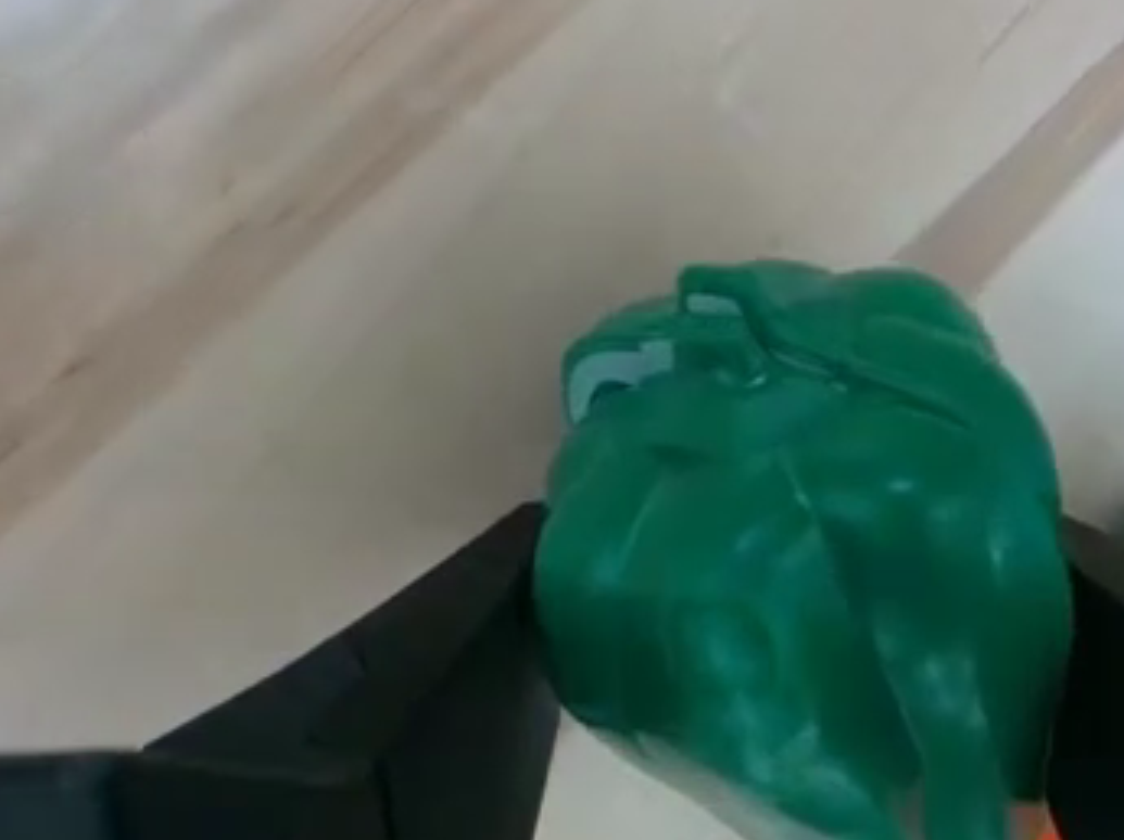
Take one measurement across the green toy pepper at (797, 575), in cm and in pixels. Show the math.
Actual size ≈ 4.3 cm
Opposite edges: (541, 539), (1073, 615)
Size in pixels = √((1073 - 541)² + (615 - 539)²) = 537 px
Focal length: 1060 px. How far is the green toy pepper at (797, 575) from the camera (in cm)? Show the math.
Depth = focal length × actual size / size in pixels = 1060 × 4.3 / 537 = 8.5 cm
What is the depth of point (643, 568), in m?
0.081
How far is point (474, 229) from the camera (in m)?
0.108
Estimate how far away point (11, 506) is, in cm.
10.2
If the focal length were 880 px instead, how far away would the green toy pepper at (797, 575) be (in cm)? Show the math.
Depth = focal length × actual size / size in pixels = 880 × 4.3 / 537 = 7.0 cm
